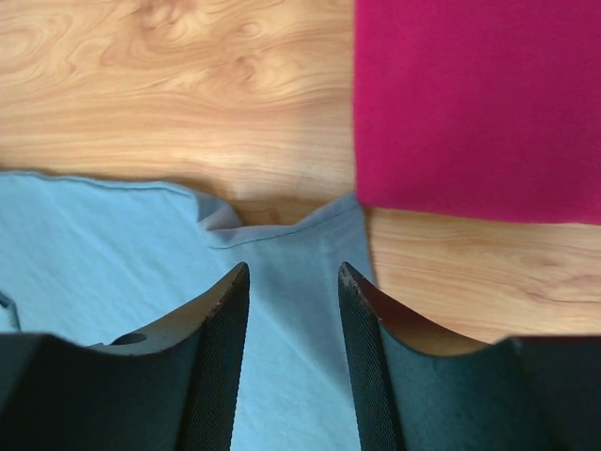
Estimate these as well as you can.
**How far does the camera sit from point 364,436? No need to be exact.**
Roughly 9 centimetres

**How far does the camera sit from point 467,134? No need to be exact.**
Roughly 13 centimetres

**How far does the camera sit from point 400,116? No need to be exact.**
Roughly 14 centimetres

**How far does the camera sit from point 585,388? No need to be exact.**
Roughly 3 centimetres

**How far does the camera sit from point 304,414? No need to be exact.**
Roughly 23 centimetres

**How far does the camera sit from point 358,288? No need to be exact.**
Roughly 11 centimetres

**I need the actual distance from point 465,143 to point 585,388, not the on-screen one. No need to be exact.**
Roughly 12 centimetres

